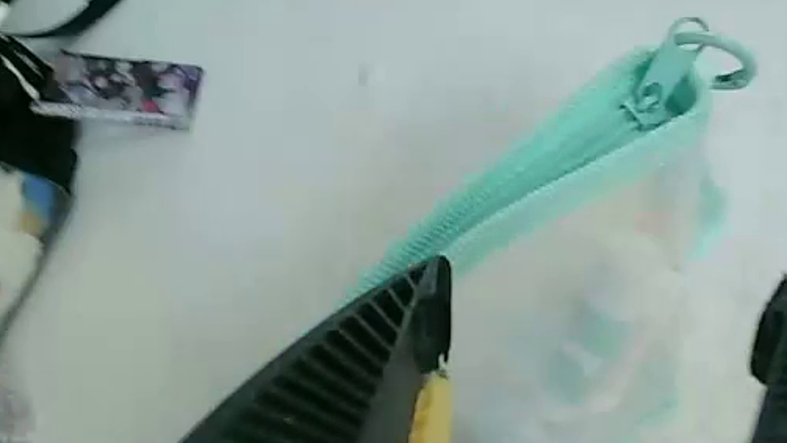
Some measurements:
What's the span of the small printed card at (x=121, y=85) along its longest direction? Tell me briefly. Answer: Tip to tip, the small printed card at (x=121, y=85) measures about 95 mm.
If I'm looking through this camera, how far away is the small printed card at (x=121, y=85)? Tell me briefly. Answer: In camera coordinates, the small printed card at (x=121, y=85) has a depth of 499 mm.
